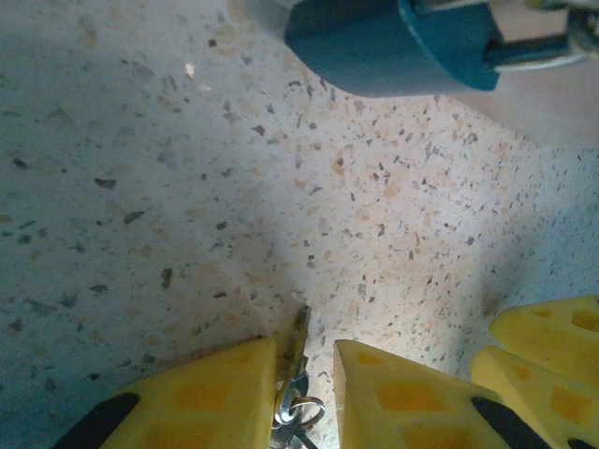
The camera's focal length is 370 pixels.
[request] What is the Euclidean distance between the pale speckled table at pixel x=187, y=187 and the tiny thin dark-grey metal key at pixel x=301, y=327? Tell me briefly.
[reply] Around 4.7cm.
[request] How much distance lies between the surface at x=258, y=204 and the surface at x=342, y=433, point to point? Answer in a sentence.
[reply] My estimate is 5.3cm.
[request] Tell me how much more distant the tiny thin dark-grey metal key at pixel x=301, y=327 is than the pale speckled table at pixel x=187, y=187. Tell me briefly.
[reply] 2.4cm farther.
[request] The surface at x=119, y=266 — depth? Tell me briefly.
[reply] Depth: 6.8cm.
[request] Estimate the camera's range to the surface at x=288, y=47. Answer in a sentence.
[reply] That's 6.8cm.
